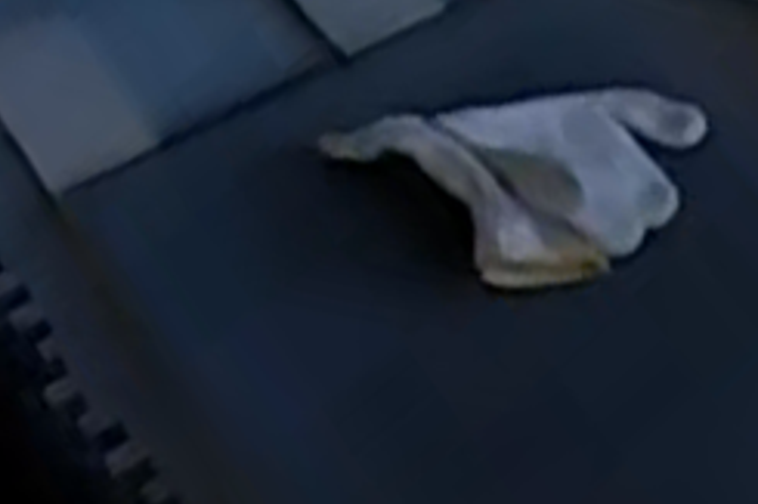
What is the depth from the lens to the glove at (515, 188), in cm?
95.4
